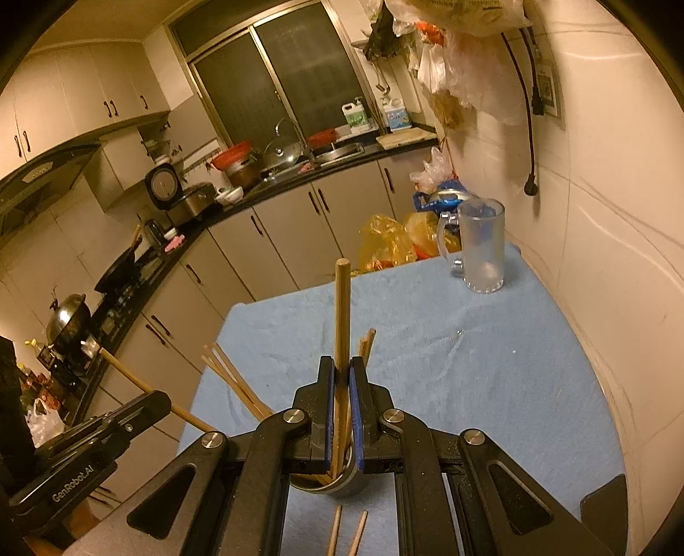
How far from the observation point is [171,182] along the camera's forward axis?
54.49 inches

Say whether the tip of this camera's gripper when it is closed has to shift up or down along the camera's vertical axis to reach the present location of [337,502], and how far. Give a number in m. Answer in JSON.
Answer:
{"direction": "down", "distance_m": 0.219}

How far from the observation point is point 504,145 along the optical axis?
51.7 centimetres

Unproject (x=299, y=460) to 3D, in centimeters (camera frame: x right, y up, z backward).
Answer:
(-1.1, -4.8, -6.5)

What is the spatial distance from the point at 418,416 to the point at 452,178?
1043mm

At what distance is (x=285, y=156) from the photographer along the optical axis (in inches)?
65.77

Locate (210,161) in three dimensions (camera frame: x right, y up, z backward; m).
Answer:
(-0.954, 1.007, -1.630)

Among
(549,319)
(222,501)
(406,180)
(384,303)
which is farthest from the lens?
(406,180)

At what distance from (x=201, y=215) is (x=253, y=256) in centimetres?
43.4

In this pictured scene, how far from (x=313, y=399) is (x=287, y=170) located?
1750 millimetres

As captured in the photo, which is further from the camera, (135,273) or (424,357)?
(135,273)

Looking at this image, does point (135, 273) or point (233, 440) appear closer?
point (233, 440)

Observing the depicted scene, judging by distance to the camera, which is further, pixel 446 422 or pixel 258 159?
pixel 258 159

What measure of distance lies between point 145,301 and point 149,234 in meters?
0.83

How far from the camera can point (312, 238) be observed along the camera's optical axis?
1.50 meters

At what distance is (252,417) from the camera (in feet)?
1.27

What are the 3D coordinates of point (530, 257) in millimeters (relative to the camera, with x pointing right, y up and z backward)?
(550, 107, -594)

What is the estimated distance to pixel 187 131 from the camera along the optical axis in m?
1.44

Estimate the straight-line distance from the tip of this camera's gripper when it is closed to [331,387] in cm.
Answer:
3.0

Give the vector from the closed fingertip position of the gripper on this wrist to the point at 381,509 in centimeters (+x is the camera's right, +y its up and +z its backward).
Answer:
(5.1, -21.4, -9.9)

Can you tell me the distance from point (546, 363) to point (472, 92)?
1.727ft

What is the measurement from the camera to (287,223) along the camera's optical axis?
1.44m

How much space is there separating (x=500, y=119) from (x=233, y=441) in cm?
63.1

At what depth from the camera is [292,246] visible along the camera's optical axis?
5.058 ft

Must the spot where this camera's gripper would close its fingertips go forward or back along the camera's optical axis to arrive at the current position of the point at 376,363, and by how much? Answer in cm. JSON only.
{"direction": "forward", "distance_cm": 26.5}

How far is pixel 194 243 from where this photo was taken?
1318 millimetres

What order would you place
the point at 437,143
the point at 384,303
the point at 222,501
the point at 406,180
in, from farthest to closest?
1. the point at 406,180
2. the point at 437,143
3. the point at 384,303
4. the point at 222,501
